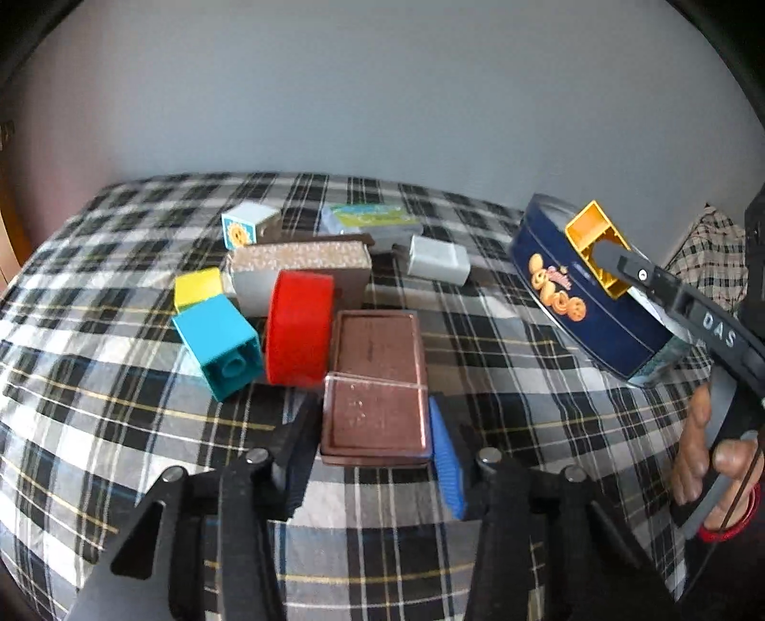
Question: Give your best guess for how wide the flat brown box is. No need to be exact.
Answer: 0.04 m

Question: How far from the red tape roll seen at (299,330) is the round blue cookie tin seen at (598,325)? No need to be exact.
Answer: 0.21 m

